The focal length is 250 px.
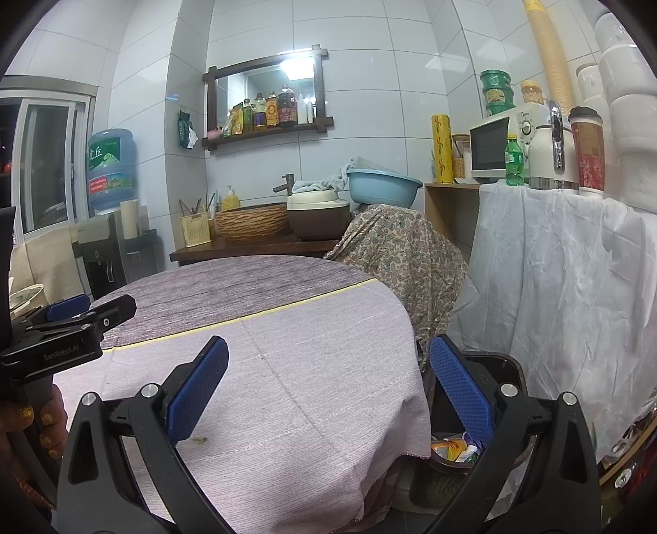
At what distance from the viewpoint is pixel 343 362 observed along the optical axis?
0.987 feet

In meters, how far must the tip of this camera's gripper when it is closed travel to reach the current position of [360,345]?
0.219

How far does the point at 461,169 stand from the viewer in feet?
3.441

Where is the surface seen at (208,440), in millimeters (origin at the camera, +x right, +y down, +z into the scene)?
(-117, 169, 179)

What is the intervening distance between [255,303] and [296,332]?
0.143 meters

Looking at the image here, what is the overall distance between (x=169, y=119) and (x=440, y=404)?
1599 millimetres

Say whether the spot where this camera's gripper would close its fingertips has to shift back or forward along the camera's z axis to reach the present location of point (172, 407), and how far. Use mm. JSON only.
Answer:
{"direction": "back", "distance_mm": 71}

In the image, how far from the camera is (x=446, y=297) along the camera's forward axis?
1.008 meters

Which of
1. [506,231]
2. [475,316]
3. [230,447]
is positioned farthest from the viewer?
[475,316]

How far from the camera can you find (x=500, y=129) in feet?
2.112

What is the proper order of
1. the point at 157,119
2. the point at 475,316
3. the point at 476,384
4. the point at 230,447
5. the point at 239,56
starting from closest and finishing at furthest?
the point at 476,384, the point at 230,447, the point at 475,316, the point at 157,119, the point at 239,56

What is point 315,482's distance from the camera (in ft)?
0.481

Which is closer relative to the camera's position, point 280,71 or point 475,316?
point 475,316

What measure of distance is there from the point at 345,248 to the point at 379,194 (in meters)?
0.270

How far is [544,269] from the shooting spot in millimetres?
405

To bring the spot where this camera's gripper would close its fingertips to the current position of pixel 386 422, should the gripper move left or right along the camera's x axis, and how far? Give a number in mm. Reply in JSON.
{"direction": "right", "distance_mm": 54}

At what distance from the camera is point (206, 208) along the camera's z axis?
1151mm

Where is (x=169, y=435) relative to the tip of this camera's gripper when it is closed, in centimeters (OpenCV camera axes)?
(-4.9, 1.5, -7.8)

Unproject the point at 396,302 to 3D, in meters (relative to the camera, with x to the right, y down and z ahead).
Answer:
(0.122, 0.066, 0.442)

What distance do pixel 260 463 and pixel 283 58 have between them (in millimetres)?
1696

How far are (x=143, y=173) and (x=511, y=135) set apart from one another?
61.38 inches

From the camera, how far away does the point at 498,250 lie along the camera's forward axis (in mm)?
603

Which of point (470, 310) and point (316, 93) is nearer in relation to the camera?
point (470, 310)

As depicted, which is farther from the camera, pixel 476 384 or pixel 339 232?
pixel 339 232

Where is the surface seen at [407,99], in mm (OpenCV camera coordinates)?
(453, -967, 1188)

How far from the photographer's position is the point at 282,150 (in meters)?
1.323

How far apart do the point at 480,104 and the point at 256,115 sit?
1.167 meters
